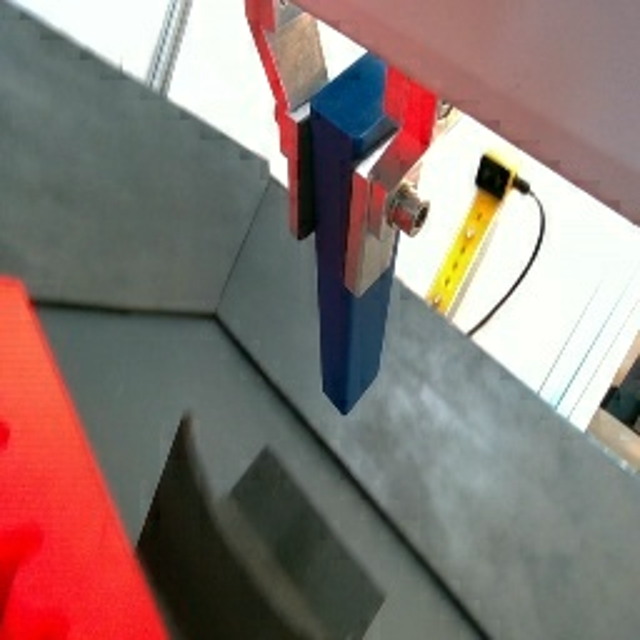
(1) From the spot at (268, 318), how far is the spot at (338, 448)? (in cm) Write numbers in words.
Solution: sixteen centimetres
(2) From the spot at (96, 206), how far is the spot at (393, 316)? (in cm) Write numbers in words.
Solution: thirty-five centimetres
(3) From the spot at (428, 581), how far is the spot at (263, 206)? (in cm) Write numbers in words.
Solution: forty-four centimetres
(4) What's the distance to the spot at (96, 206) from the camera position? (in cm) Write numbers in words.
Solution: thirty-nine centimetres
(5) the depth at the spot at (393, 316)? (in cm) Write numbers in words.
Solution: fifty centimetres
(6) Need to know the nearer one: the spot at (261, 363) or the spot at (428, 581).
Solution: the spot at (428, 581)
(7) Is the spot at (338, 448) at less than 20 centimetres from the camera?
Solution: no
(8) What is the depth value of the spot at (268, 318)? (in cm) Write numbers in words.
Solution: fifty-one centimetres
